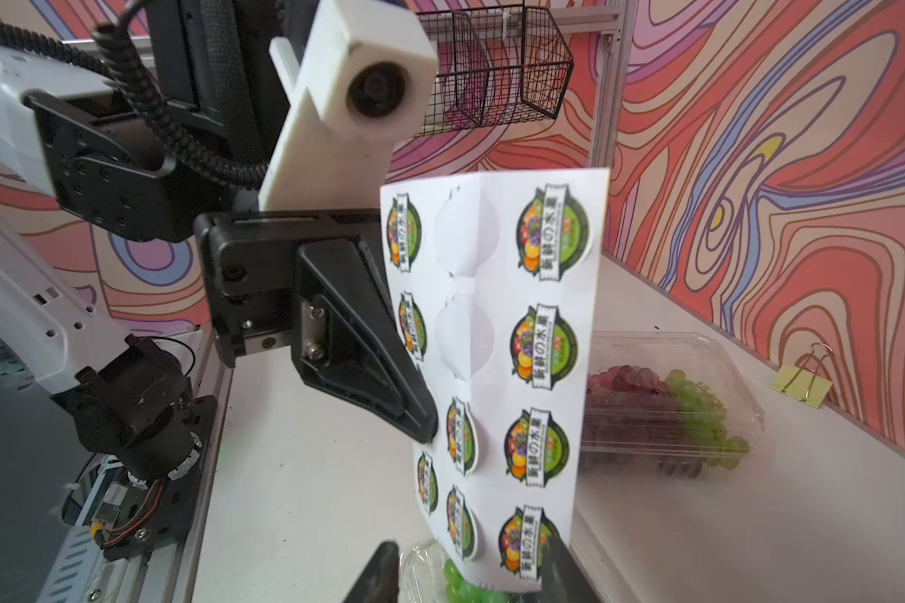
(1) Where does the sheet located at (493,368) sit relative to the end effector, in its frame, along all three axes? No need to be exact.
Solution: right 5 mm, up 31 mm and forward 35 mm
